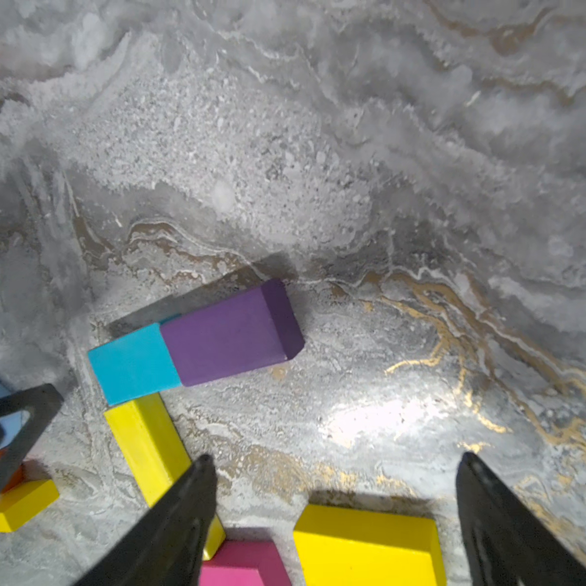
Input: left/right + up/down from the tool axis to the purple block near <230, 338>
Answer in a sentence.
Output: Shift 46 mm to the left and 10 mm up.
Input: how far in front of the tool tip is the small yellow block near <366, 546>, along the approach
Tell me briefly.
Output: 13 mm or so.
Input: Sighting down the gripper, is the small yellow block near <366, 546> within 30 mm of that line? (Y/N)
Output: N
Input: Along the approach direction, how far is the purple block near <230, 338> past the fingertips? Tell me briefly.
Output: Roughly 49 mm.
